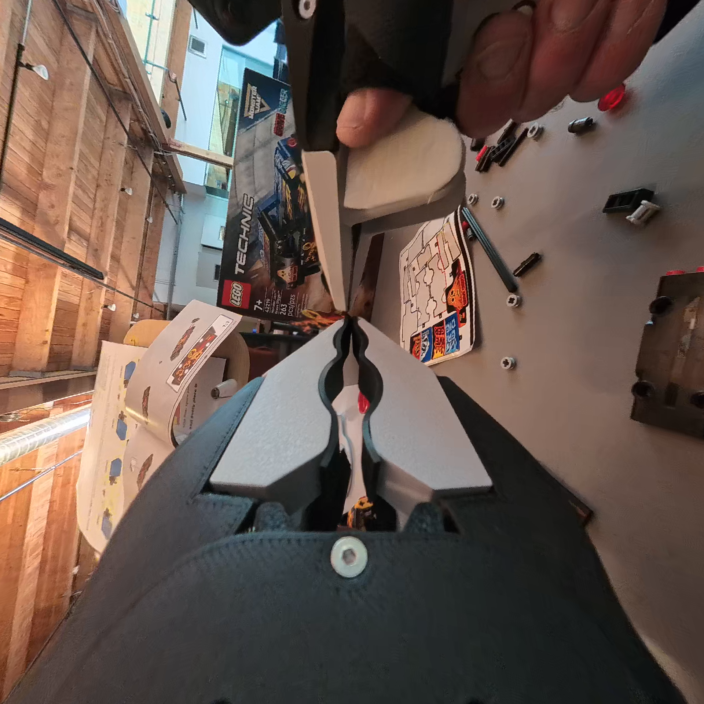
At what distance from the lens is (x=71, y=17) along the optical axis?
3.634 m

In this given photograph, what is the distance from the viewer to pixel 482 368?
20.1cm

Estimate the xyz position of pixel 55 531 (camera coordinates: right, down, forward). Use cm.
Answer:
(-459.4, 279.0, 458.2)

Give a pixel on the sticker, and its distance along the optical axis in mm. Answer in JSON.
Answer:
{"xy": [433, 288], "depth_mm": 266}

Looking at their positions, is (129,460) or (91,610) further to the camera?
(129,460)

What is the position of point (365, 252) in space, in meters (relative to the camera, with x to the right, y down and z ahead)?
(0.007, -0.051, 0.153)

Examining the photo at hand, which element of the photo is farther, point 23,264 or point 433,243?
point 23,264

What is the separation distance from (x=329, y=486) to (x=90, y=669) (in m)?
0.312

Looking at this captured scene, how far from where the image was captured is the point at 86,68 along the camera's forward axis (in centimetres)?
371.3

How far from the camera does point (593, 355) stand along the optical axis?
0.138m

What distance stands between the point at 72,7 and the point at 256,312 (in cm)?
622.0

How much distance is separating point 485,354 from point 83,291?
621.7 centimetres

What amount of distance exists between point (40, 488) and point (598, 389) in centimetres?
615.9

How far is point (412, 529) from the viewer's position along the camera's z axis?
5.6 centimetres

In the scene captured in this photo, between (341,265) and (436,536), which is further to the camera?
(341,265)

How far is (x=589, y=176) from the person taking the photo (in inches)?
5.87

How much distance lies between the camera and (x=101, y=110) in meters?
4.497

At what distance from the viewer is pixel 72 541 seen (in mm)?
4740
